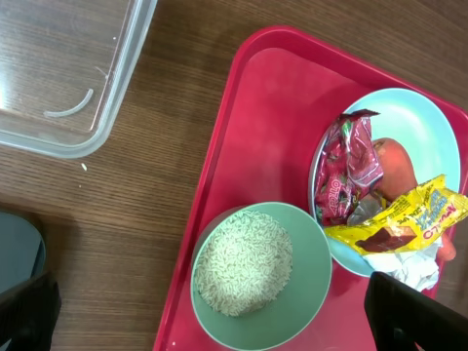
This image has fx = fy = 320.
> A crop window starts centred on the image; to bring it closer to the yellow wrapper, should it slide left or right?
Right.
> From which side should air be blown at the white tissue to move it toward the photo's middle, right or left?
Right.
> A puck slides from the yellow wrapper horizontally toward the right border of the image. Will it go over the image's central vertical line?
No.
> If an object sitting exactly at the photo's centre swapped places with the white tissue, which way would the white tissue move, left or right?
Left.
